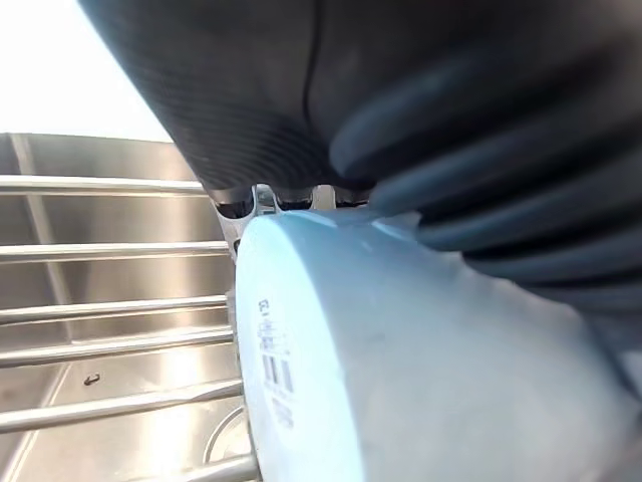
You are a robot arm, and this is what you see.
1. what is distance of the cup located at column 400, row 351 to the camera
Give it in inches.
2.3 in
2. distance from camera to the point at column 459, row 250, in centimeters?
6.8 cm
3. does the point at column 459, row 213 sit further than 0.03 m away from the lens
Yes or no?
yes
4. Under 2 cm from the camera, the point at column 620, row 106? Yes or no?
no
